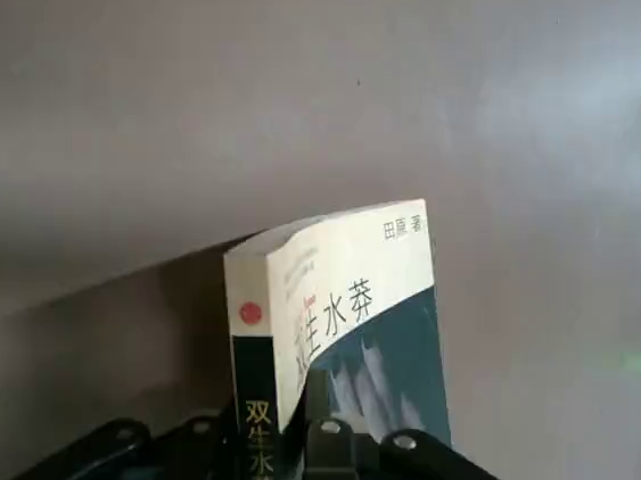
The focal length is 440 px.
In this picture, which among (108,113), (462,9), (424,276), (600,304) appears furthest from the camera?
(600,304)

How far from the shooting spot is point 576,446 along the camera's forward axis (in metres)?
0.431

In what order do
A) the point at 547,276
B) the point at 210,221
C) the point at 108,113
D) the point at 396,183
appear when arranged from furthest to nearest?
the point at 547,276, the point at 396,183, the point at 210,221, the point at 108,113

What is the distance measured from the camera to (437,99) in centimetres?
27.9

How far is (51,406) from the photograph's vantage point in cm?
13.3

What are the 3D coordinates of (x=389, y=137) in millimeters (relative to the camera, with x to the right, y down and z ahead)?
(38, -57, 247)

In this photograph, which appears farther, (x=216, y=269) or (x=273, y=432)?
(x=216, y=269)

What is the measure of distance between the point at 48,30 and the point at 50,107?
0.079ft

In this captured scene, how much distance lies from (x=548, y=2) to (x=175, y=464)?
1.534 ft

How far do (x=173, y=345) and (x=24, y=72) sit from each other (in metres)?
0.100

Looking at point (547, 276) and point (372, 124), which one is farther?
point (547, 276)

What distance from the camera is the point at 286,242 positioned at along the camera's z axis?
0.412ft

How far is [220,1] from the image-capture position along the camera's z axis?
177 mm

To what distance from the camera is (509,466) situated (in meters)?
0.336

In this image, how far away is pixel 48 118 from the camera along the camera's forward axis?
0.135 m

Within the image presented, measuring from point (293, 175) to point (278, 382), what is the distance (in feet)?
0.366

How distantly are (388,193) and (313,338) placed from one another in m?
0.115

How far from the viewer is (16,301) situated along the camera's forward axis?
12.8cm

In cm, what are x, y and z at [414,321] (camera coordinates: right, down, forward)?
(4.6, 4.0, 21.6)

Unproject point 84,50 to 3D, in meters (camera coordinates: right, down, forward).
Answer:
(-0.077, -0.062, 0.142)

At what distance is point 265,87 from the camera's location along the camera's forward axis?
0.626 ft

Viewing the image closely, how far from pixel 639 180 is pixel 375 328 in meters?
0.589
